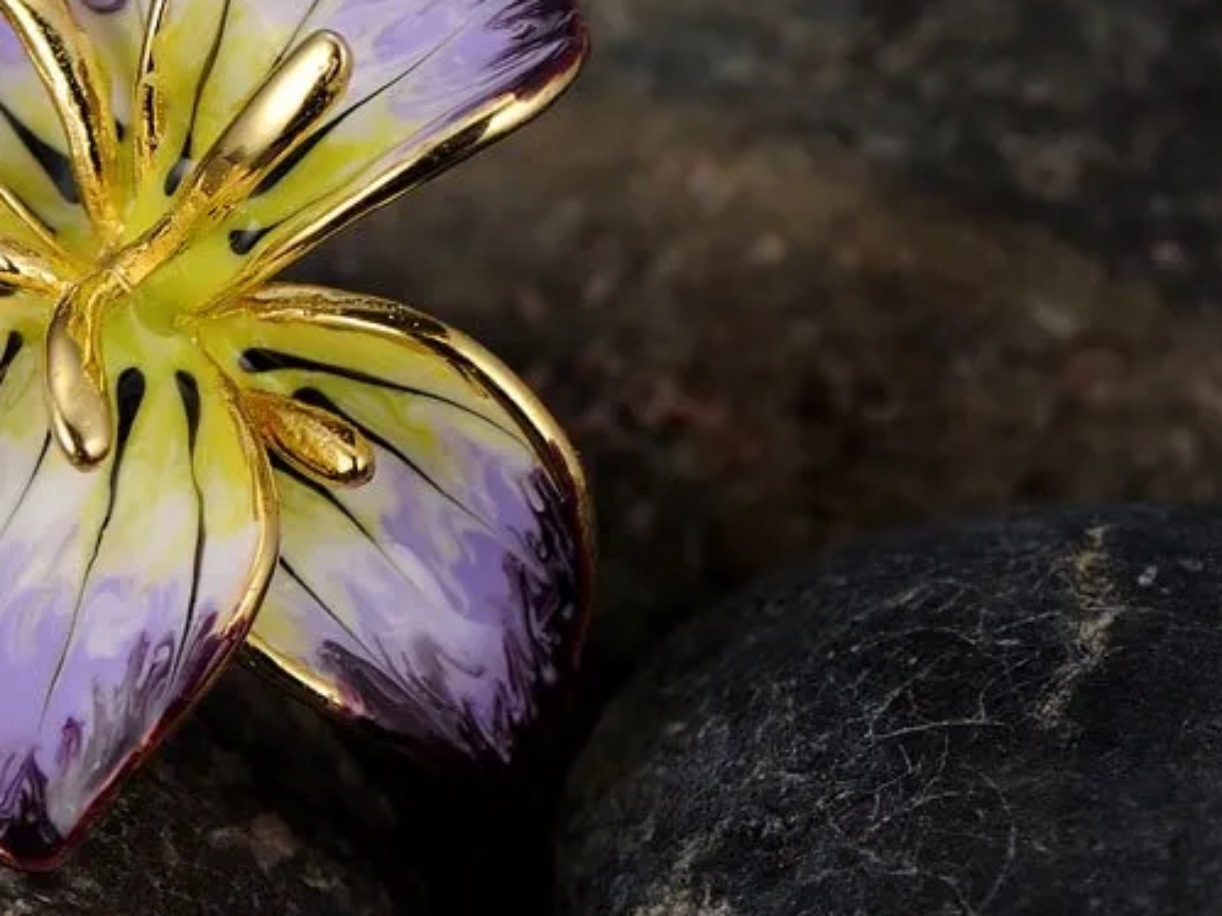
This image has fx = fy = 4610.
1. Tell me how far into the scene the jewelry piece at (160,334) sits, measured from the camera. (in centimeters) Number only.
14.8
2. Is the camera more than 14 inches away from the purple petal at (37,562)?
nope
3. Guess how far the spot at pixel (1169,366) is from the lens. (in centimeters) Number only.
17.6
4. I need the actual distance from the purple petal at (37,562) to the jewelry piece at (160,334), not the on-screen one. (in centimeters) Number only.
1.0
